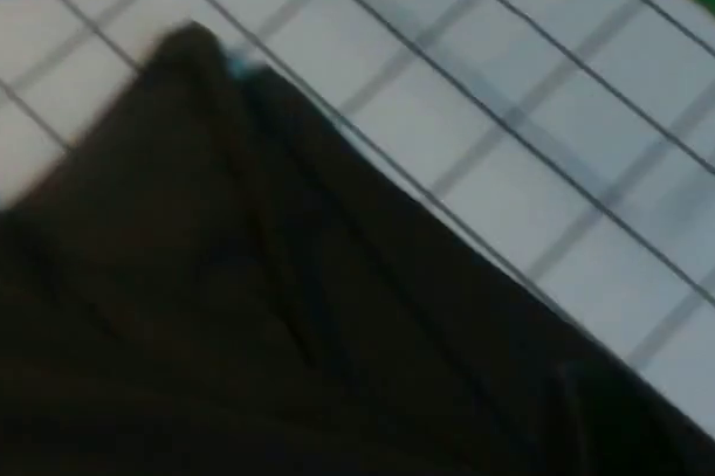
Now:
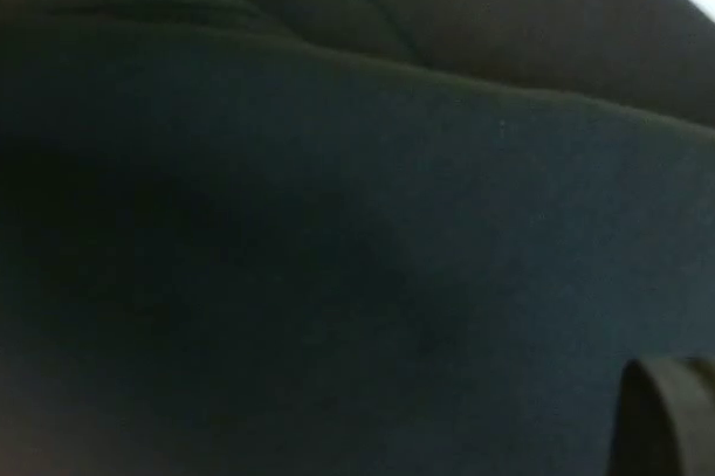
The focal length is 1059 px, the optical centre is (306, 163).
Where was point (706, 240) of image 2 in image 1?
out of view
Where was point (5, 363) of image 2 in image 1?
out of view
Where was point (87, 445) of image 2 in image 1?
out of view
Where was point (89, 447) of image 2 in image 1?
out of view
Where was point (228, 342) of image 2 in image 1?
out of view
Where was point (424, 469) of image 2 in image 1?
out of view
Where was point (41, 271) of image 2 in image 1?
out of view
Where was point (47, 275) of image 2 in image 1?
out of view
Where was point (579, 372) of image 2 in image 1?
out of view
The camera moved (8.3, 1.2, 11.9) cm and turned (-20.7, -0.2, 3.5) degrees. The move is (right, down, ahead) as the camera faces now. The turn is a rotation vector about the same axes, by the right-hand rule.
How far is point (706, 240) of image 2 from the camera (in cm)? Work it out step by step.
Match in image 1: out of view, so can't triangulate
Estimated depth ~ 24.3 cm
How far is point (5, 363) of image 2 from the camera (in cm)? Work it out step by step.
Match in image 1: out of view, so can't triangulate
Estimated depth ~ 23.4 cm
